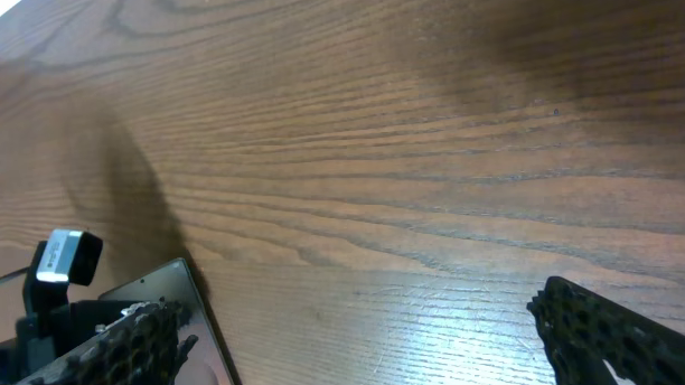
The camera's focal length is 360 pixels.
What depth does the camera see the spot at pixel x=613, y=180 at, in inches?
Estimated at 7 in.
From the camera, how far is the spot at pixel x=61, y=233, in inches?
Roughly 12 in.
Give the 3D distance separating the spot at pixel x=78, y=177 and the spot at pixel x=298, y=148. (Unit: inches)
Roughly 13 in in a straight line.
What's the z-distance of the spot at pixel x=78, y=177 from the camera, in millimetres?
Approximately 429 mm.
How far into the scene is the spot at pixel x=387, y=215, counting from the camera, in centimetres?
Its depth is about 23 cm.
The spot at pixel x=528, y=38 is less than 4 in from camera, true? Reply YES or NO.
NO
